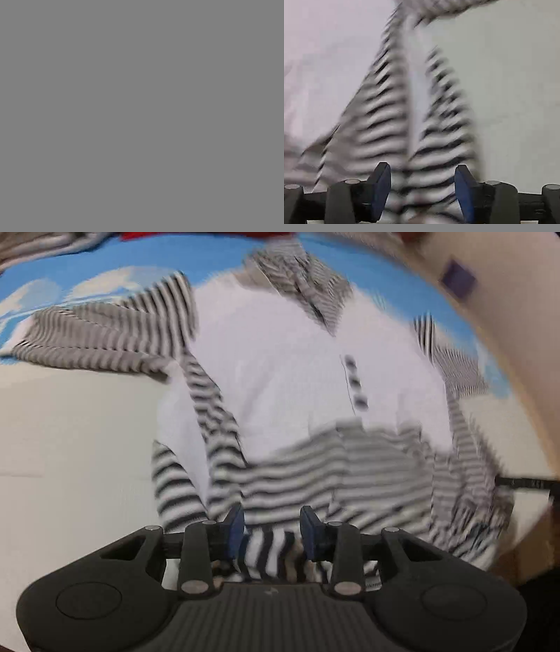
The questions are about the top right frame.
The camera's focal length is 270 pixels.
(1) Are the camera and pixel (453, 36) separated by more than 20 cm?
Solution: yes
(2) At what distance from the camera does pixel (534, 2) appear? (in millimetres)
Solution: 324 mm
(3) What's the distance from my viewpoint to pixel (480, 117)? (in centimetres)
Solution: 25.2 cm
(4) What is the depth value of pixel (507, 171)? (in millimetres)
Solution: 226 mm
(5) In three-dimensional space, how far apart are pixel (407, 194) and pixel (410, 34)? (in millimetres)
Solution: 182 mm
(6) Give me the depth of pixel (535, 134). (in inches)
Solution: 9.4 in
